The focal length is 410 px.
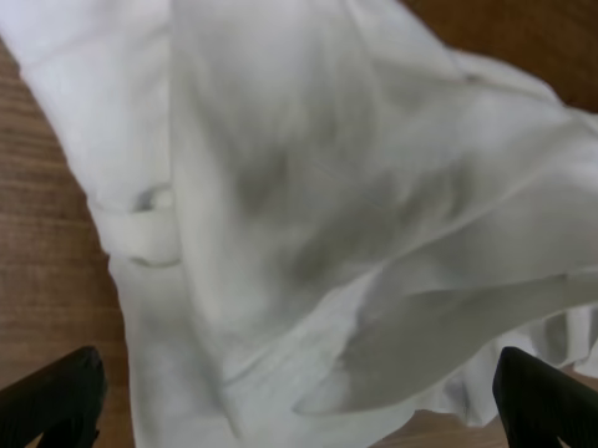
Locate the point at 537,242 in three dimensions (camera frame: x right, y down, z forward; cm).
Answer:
(7.8, 0.6, 13.0)

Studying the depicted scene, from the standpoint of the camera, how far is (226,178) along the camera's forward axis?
0.385 ft

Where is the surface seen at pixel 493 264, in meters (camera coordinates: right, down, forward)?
(0.064, 0.013, 0.132)

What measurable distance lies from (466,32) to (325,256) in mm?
105

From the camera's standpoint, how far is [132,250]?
115 mm

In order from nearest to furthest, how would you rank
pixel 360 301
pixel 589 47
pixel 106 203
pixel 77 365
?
pixel 77 365
pixel 106 203
pixel 360 301
pixel 589 47

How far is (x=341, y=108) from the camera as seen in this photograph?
0.127 m

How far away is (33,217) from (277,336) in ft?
0.267

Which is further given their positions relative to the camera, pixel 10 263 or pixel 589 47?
pixel 589 47

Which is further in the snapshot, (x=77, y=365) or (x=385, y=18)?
(x=385, y=18)

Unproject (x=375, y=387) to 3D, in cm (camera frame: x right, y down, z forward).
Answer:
(2.6, 5.5, 13.5)

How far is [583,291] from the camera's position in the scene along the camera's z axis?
122 millimetres

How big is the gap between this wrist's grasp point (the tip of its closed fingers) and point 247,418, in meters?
0.050

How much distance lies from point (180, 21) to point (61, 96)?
37mm

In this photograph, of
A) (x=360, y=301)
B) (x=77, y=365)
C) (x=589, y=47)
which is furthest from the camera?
(x=589, y=47)

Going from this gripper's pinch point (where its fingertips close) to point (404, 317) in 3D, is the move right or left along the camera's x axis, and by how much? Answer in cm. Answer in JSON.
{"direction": "right", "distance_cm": 3.6}

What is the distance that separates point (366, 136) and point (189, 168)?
0.056m

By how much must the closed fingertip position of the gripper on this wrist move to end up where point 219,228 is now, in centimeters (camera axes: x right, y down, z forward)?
(-2.3, -3.3, 2.1)

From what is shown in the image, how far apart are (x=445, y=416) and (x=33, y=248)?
230 mm

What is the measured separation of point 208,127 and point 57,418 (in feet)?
0.257

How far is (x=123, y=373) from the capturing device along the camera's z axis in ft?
0.490

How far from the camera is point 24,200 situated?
118 mm

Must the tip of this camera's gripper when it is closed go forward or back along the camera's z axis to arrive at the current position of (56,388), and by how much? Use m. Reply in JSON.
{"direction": "back", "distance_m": 0.018}

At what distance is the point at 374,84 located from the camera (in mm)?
129

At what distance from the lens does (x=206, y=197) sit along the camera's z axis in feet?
0.376

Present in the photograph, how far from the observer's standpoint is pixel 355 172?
128 millimetres

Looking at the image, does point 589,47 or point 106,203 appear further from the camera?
point 589,47
